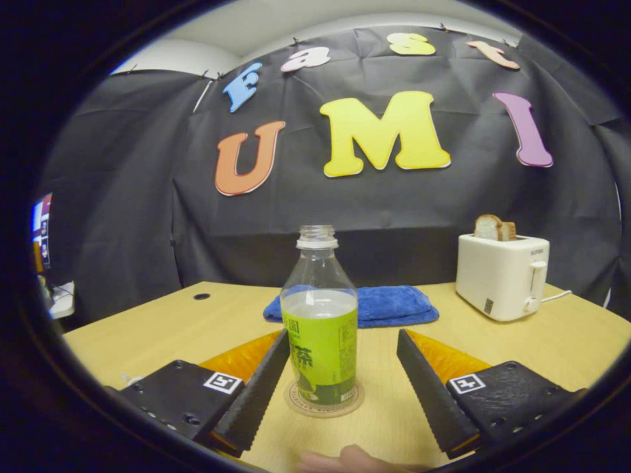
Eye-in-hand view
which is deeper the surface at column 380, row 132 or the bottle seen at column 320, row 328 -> I think the surface at column 380, row 132.
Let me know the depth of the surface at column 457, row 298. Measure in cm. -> Close to 38.2 centimeters.
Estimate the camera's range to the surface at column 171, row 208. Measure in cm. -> That's 92.9 centimeters.
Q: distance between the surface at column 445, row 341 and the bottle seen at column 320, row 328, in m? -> Straight line: 0.253 meters.
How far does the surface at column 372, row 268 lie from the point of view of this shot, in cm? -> About 55.1 centimeters.
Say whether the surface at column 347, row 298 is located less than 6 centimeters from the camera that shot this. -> nope
